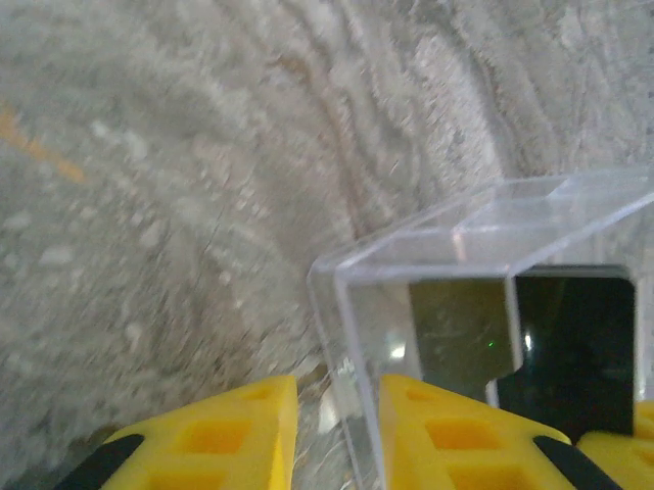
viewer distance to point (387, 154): 0.128 m.
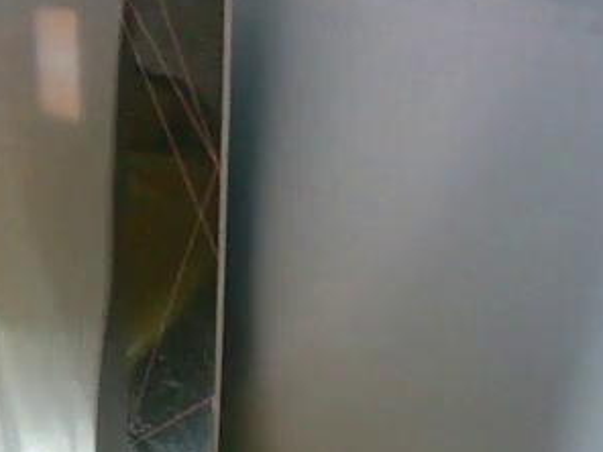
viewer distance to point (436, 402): 0.078 m.
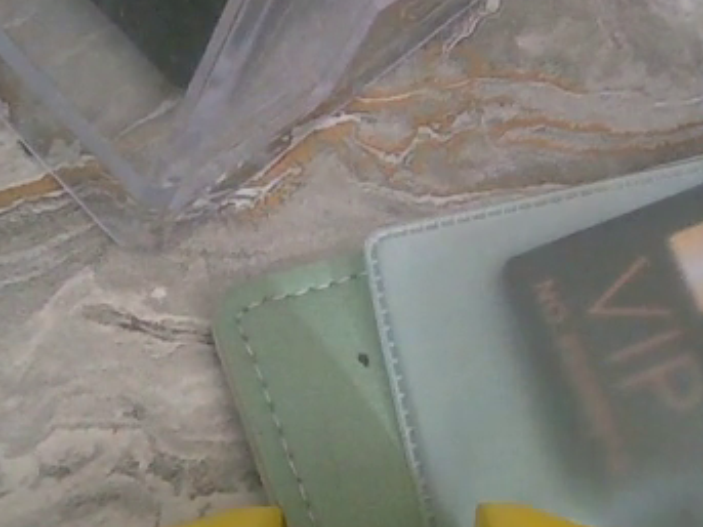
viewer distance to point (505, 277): 0.103 m.
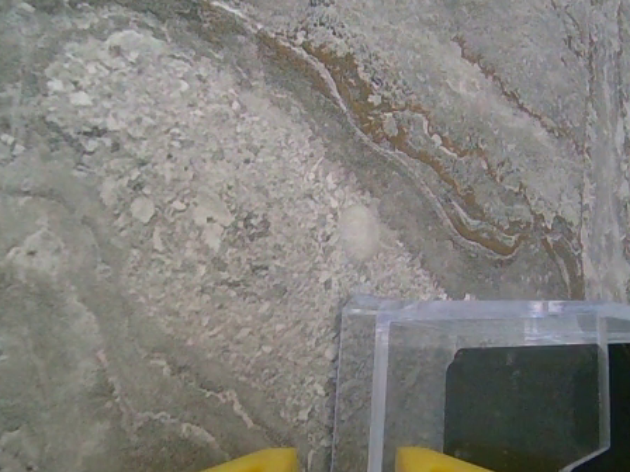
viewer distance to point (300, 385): 0.104 m.
